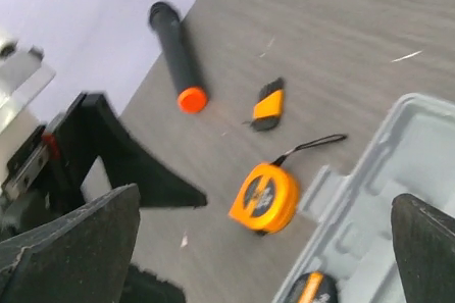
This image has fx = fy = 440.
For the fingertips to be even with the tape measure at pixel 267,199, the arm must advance 132 millimeters.
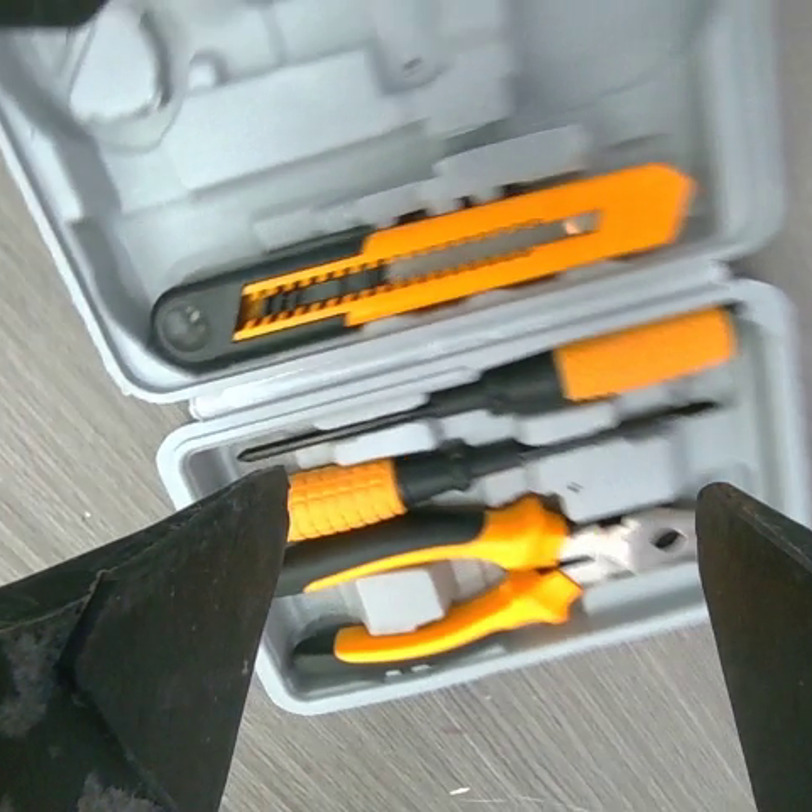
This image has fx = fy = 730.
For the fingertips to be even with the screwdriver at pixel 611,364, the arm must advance 72 millimeters.
